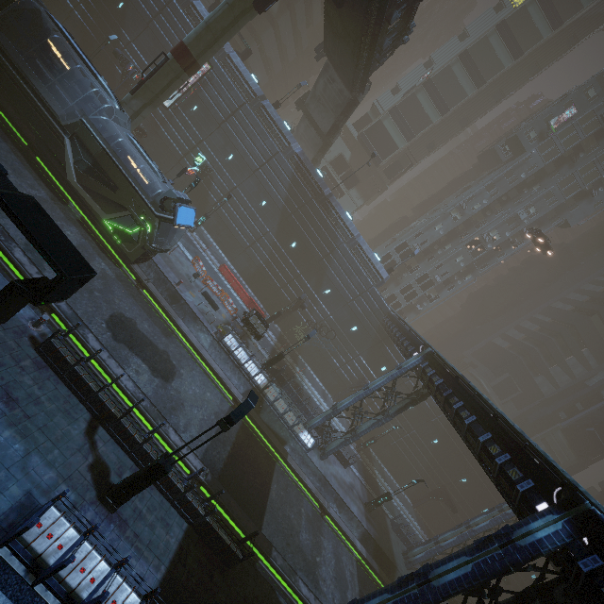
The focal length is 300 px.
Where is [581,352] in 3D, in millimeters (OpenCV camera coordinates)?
(45633, 8234, 49250)

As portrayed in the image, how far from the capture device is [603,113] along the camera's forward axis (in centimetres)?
4159

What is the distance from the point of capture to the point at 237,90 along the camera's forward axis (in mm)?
32062

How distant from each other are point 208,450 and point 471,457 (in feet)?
118

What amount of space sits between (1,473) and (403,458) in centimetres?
4006

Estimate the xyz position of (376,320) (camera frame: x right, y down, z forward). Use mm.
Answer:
(8663, 2152, 35312)

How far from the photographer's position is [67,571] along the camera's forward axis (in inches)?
293

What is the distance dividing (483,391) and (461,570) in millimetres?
48116

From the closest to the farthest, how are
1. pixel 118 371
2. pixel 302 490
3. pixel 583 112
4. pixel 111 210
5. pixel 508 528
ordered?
pixel 508 528, pixel 118 371, pixel 111 210, pixel 302 490, pixel 583 112

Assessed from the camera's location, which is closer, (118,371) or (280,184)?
(118,371)

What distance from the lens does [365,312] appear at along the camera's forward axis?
35219mm

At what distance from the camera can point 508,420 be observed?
12398 millimetres

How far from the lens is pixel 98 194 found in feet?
57.1

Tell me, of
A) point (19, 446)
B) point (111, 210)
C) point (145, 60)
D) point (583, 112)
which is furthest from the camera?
point (583, 112)

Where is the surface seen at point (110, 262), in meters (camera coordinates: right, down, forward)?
(-11.72, -2.40, 18.52)

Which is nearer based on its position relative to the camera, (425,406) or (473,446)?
(473,446)

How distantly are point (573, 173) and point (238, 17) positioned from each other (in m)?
49.3

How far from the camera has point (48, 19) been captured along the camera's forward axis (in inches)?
649

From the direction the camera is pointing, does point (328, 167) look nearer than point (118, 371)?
No

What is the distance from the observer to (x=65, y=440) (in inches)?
375

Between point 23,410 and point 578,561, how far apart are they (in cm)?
1623

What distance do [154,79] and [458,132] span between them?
51667mm

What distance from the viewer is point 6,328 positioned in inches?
394
